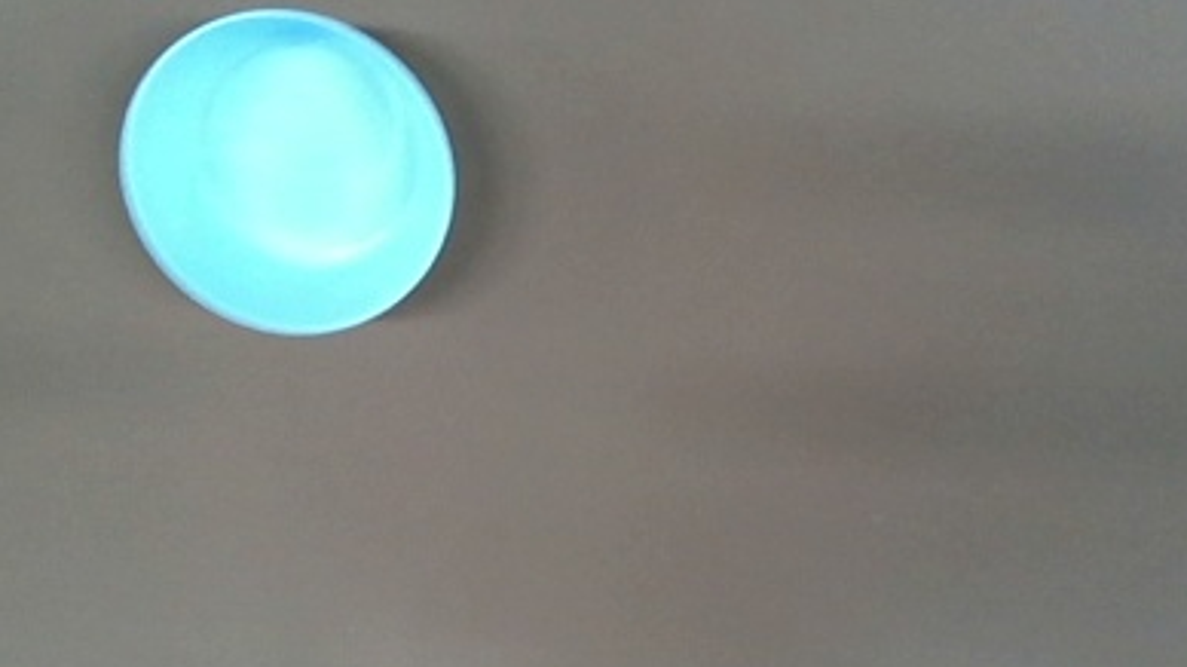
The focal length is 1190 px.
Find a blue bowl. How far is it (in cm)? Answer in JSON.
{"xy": [289, 166], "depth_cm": 47.7}
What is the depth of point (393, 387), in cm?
52.4
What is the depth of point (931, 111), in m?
0.47
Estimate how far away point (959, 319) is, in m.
0.51
